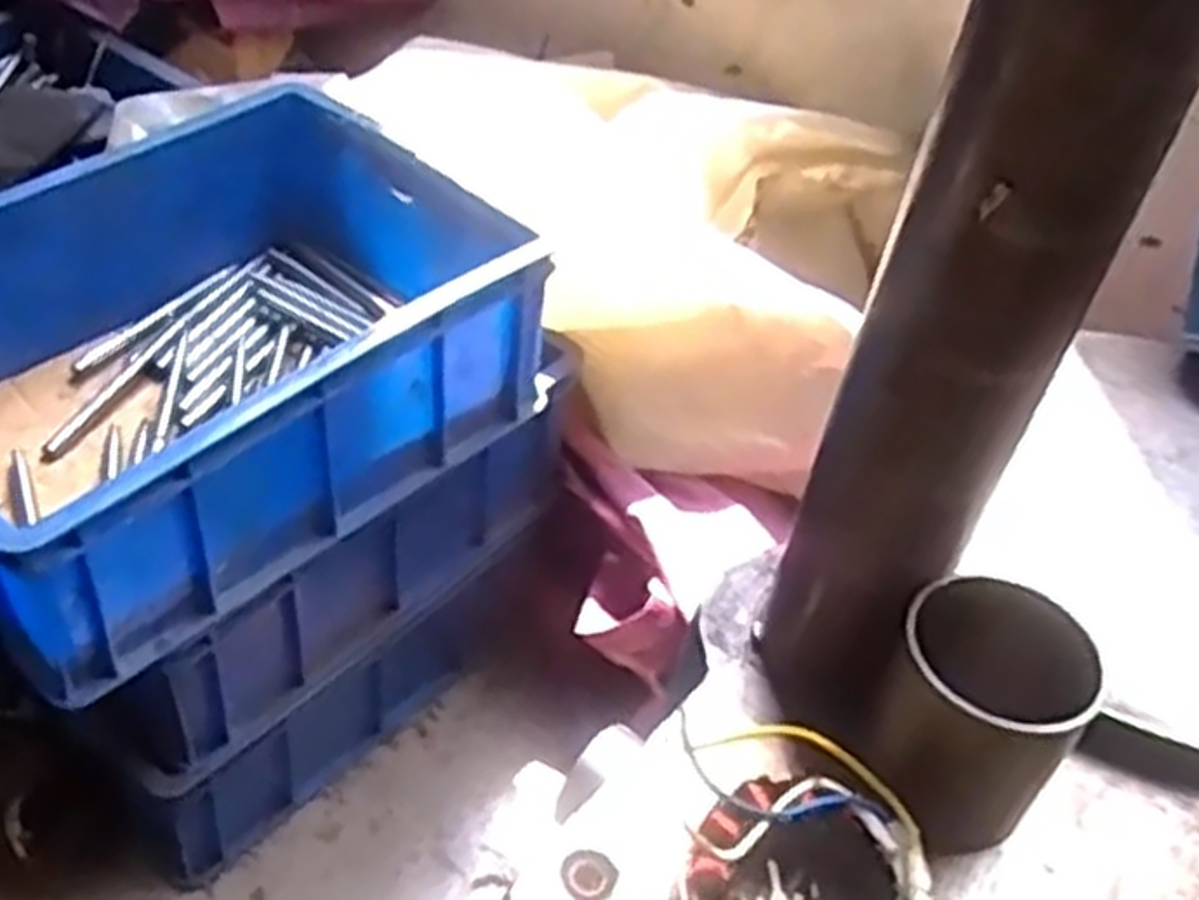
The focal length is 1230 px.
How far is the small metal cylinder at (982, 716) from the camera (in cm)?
46.3
